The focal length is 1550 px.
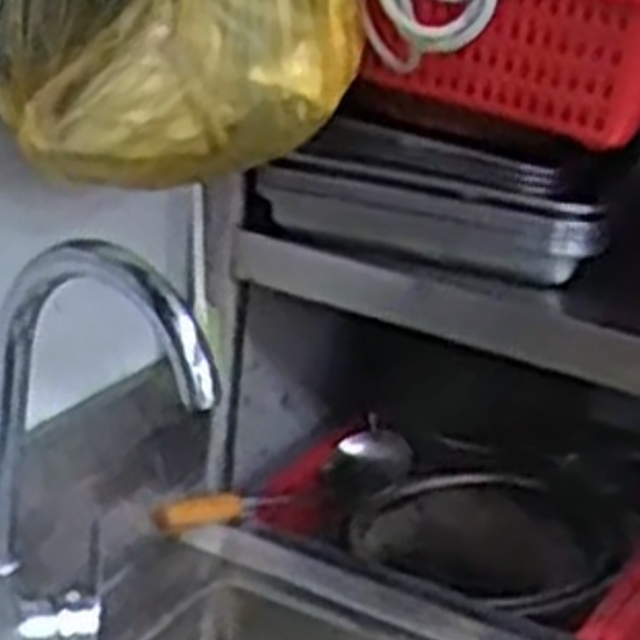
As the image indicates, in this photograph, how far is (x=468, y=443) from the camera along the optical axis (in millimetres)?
1600

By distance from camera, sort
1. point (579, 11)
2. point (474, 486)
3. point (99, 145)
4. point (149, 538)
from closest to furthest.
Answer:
point (99, 145) < point (579, 11) < point (149, 538) < point (474, 486)

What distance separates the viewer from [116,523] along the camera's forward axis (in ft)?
4.194

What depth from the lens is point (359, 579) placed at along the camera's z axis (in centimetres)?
133.5

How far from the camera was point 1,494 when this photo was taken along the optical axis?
105.8 cm

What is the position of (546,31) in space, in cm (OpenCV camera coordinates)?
(16.9, -21.6, 115.7)

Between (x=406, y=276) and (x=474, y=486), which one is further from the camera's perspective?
(x=474, y=486)

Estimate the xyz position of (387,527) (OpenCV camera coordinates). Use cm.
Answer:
(6.8, 20.9, 158.8)

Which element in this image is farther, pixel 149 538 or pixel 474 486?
pixel 474 486

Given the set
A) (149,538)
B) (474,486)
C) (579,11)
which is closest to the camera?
(579,11)

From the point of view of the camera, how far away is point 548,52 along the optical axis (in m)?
1.165

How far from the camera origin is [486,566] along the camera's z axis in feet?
5.228

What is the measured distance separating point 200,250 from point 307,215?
0.334ft

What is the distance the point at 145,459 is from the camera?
131.6cm

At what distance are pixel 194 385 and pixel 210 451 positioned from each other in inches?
20.17

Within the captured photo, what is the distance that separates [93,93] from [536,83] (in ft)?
1.272

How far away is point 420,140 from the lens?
4.142 feet

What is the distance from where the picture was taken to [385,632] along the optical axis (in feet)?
4.249

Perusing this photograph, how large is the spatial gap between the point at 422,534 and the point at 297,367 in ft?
0.688

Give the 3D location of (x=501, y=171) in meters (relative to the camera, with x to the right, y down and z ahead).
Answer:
(0.144, -0.118, 1.239)

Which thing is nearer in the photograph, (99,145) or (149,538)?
(99,145)

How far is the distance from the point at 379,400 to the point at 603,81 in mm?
556

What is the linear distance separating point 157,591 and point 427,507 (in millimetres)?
383
